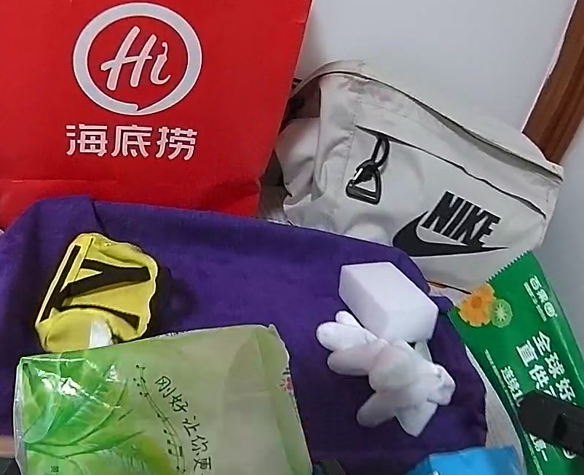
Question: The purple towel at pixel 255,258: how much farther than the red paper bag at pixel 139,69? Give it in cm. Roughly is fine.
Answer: In this image, the purple towel at pixel 255,258 is behind the red paper bag at pixel 139,69 by roughly 10 centimetres.

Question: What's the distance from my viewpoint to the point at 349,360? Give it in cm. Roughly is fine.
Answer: The distance between the camera and the point at 349,360 comes out to 30 centimetres.

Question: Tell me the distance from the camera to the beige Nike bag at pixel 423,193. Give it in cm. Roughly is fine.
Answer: From the viewpoint of this photo, the beige Nike bag at pixel 423,193 is 41 centimetres away.

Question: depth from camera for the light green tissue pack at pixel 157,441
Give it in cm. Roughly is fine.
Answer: In camera coordinates, the light green tissue pack at pixel 157,441 has a depth of 9 centimetres.

